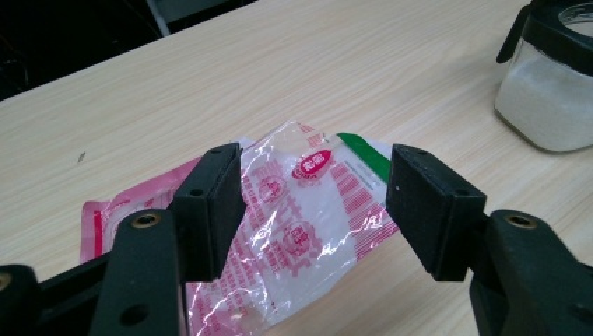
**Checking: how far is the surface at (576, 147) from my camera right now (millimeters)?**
219 mm

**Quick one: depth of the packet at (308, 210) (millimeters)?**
177 mm

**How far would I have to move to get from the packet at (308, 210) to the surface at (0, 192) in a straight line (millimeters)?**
314 mm

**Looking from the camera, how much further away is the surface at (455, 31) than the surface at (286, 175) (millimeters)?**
163 mm

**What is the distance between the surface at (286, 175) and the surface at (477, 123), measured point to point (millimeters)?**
178 mm

